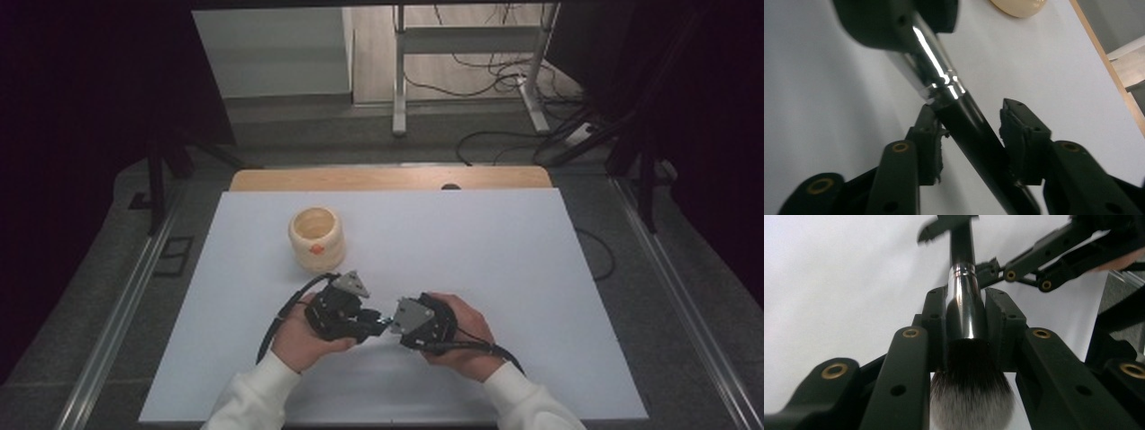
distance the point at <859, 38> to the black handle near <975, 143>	2 inches.
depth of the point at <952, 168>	6 inches.
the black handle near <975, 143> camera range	3 inches.
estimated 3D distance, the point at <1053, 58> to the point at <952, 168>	8 inches.
